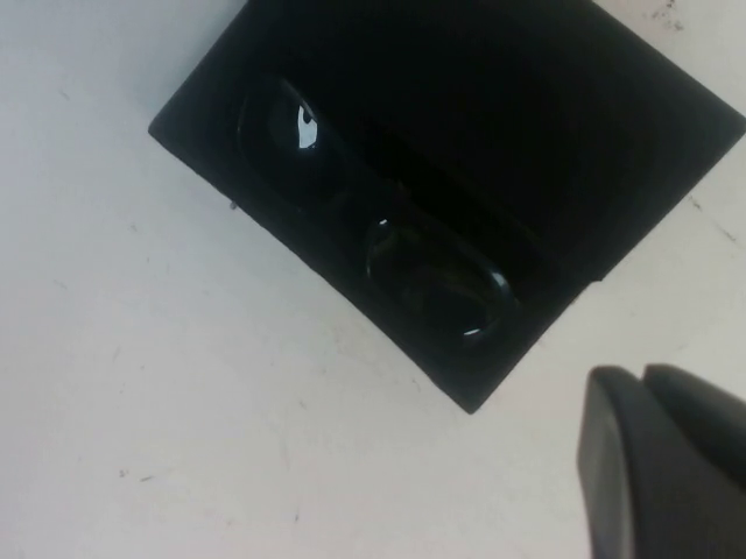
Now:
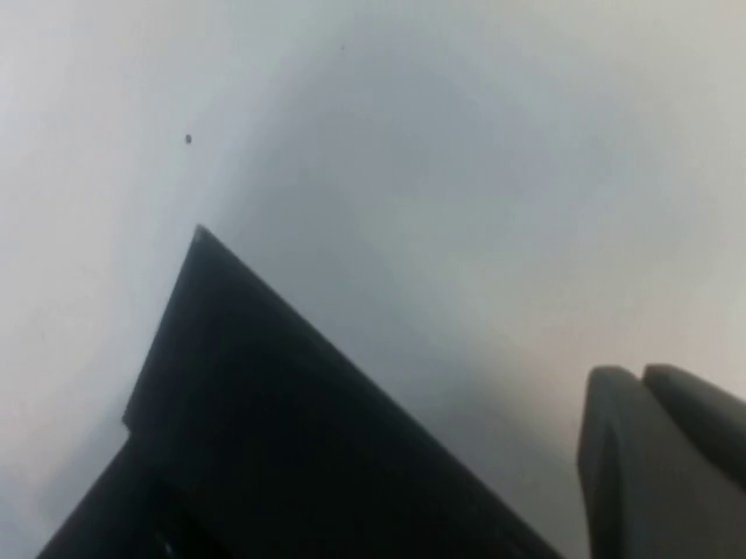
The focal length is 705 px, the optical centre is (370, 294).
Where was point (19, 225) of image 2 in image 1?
out of view
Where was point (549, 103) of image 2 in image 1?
out of view
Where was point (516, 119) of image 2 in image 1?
out of view
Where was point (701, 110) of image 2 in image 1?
out of view
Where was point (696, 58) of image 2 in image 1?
out of view
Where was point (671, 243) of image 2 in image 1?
out of view
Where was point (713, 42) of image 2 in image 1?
out of view
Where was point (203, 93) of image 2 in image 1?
out of view
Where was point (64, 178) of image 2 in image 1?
out of view
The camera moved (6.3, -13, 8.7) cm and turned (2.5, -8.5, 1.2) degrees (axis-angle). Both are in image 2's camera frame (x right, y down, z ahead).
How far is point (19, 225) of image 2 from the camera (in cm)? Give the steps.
Same point in image 1: out of view, so can't triangulate
Depth by eye ≈ 32.0 cm
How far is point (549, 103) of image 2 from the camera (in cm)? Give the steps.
Same point in image 1: out of view, so can't triangulate
Depth by eye ≈ 23.8 cm
